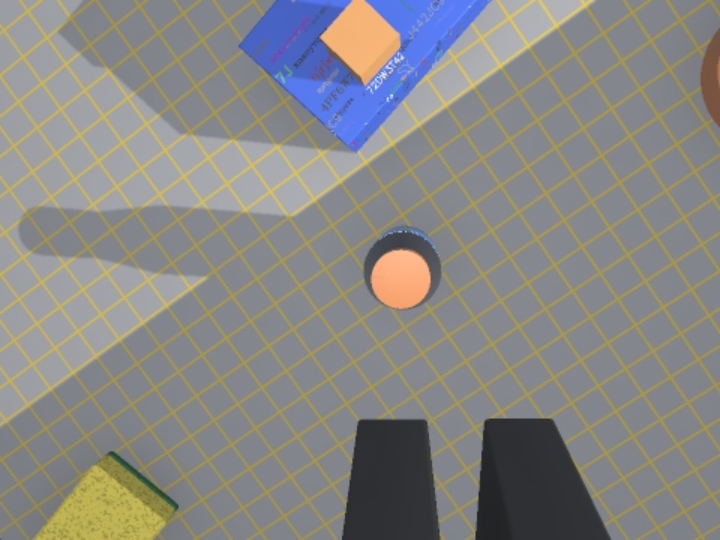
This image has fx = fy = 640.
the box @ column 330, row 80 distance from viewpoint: 374 mm
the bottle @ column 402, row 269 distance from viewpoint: 325 mm
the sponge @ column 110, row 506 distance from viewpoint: 452 mm
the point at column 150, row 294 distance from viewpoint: 461 mm
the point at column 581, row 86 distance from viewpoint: 420 mm
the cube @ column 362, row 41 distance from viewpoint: 341 mm
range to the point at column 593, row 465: 447 mm
